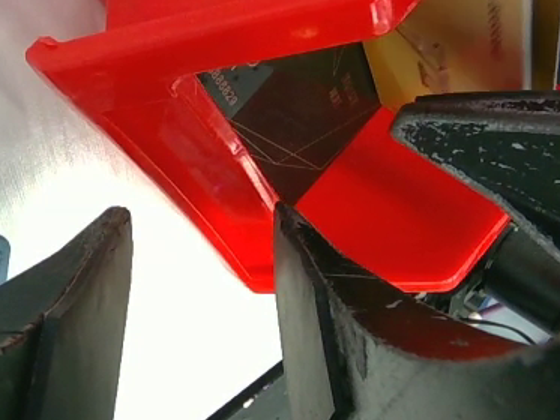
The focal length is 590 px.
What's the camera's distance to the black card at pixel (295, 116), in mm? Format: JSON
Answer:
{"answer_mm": 171}
